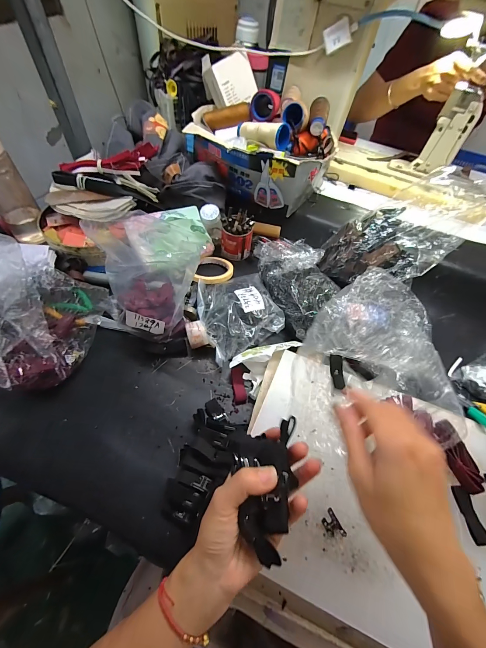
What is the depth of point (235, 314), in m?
0.46
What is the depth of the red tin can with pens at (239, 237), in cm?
57.2
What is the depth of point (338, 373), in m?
0.39
